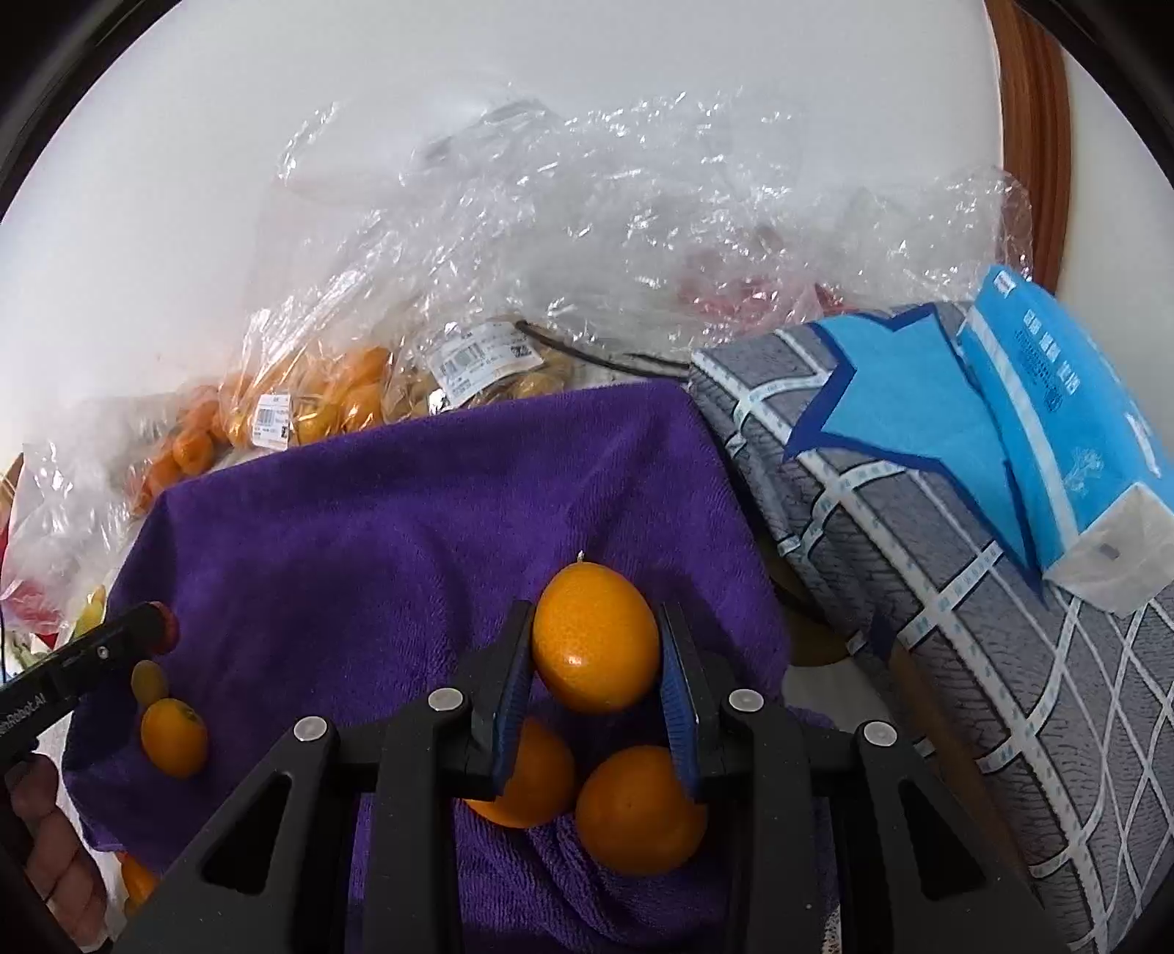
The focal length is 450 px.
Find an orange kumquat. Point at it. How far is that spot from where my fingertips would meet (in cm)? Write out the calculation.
Where the fingertips would meet: pixel (598, 625), depth ≈ 12.9 cm
Orange kumquat: pixel (595, 637), depth ≈ 9.8 cm
Forward = object depth − fingertip depth = 9.8 − 12.9 = -3.1 cm
Right of the fingertips ≈ -0.1 cm
Down from the fingertips ≈ -0.6 cm
Straight-line distance = √(forward² + right² + down²) = √((-3.1)² + (-0.1)² + (-0.6)²) = 3.2 cm
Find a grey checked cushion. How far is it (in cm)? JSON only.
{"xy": [954, 588], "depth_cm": 8.7}
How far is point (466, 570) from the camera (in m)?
0.17
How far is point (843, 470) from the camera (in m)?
0.11
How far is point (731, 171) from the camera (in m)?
0.22
